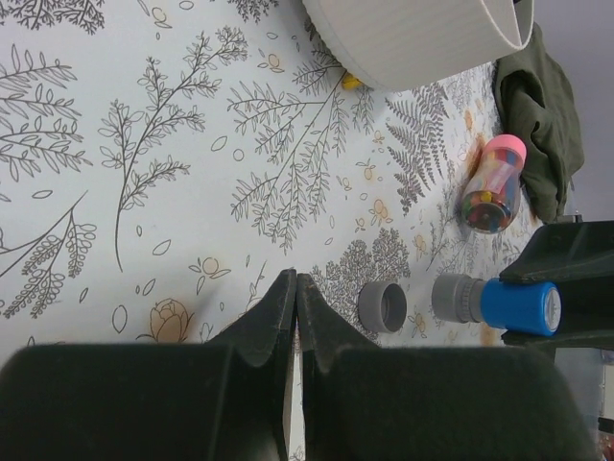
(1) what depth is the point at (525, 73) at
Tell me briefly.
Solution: Around 18.0 inches.
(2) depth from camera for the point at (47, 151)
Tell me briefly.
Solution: It's 4.9 inches away.
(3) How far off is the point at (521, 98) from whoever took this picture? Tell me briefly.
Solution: 17.9 inches.
